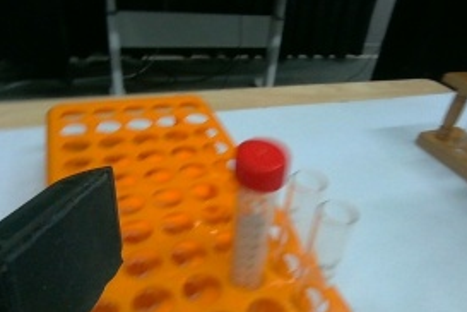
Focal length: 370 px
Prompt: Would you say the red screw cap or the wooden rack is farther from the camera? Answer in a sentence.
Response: That would be the wooden rack.

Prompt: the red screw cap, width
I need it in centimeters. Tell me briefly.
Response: 1.8 cm

